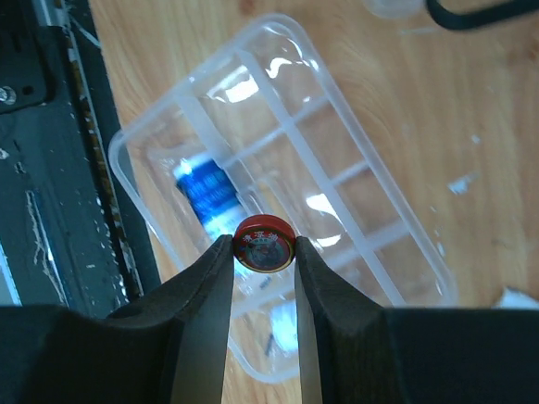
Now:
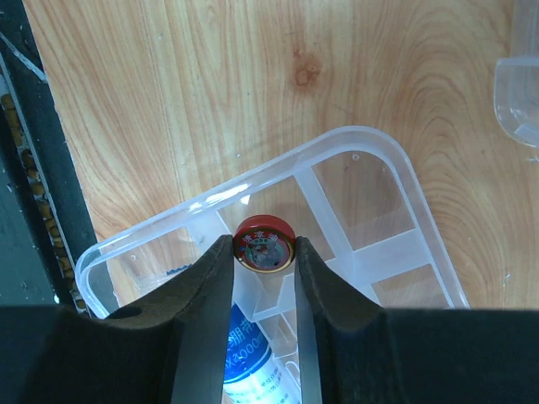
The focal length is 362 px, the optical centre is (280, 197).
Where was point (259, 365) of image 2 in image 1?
[230, 208]
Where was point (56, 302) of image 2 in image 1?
[99, 204]
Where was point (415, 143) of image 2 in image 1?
[321, 35]
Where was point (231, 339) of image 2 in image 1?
[208, 184]
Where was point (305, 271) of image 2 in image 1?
on the gripper
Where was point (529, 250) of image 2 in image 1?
[415, 102]
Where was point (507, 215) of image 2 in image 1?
[392, 77]
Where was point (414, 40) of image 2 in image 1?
out of view
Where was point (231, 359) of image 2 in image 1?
[209, 199]
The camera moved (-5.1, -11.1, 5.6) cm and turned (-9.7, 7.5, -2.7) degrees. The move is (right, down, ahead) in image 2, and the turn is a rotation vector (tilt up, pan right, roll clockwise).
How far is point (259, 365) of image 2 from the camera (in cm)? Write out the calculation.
Match in image 1: (230, 208)
Lens distortion: small
With the camera's turn undone = (230, 208) rotated by (9.7, -7.5, 2.7) degrees = (181, 142)
Shift in y = 142 - 365 = -223 px
Pixels from centre = 142 - 197 = -55 px
Depth = (focal length * move down - pixels from centre * move ahead) / shift = (362 * (-11.1) - (-55) * 5.6) / (-223) = (-4018.2 - (-308)) / (-223) = -3710.2 / (-223) = 16.6 cm
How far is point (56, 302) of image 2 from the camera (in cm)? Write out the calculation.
Match in image 1: (99, 204)
Lens distortion: small
With the camera's turn undone = (99, 204) rotated by (9.7, -7.5, 2.7) degrees = (33, 130)
Shift in y = 130 - 302 = -172 px
Pixels from centre = 130 - 197 = -67 px
Depth = (focal length * move down - pixels from centre * move ahead) / shift = (362 * (-11.1) - (-67) * 5.6) / (-172) = (-4018.2 - (-375.2)) / (-172) = -3643 / (-172) = 21.2 cm
